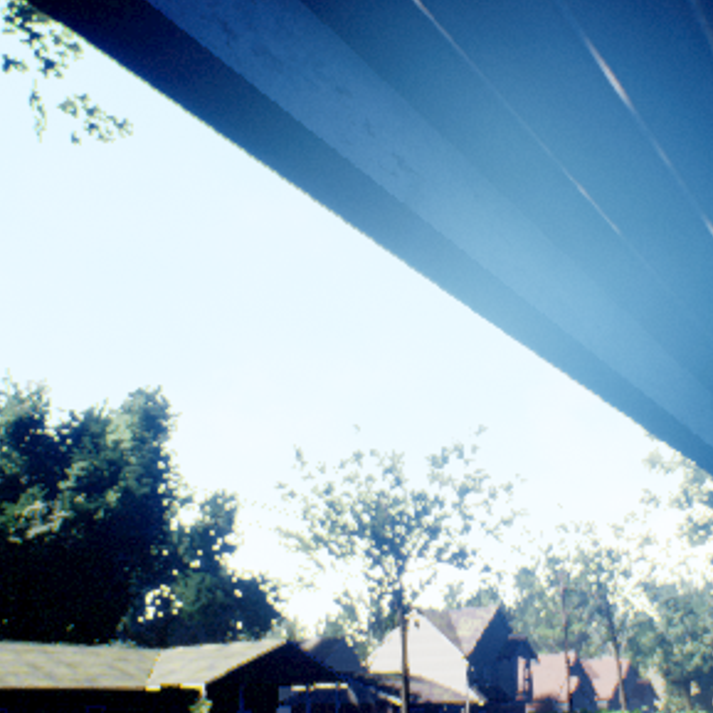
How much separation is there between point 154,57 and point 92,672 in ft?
154

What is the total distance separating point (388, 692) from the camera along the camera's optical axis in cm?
6023

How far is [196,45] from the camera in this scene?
4.47 feet

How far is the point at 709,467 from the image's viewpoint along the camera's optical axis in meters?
3.66

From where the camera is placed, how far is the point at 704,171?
2028 mm

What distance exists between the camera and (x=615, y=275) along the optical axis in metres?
2.57

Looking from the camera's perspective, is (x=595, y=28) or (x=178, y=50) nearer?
(x=178, y=50)

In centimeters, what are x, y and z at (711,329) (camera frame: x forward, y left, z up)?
(292, -140, 11)

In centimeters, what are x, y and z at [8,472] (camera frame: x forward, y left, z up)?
(6627, 2611, -867)

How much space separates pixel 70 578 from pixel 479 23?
2501 inches

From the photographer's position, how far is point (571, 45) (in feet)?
5.45

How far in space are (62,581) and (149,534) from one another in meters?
7.05

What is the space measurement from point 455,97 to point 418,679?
235 ft

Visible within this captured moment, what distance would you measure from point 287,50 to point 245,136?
0.19 m

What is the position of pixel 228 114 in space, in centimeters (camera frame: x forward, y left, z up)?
(152, 23, 46)

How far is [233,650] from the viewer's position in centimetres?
4658

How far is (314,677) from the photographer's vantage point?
47.4m

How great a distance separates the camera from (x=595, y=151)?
6.51 ft

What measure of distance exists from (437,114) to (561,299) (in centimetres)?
75
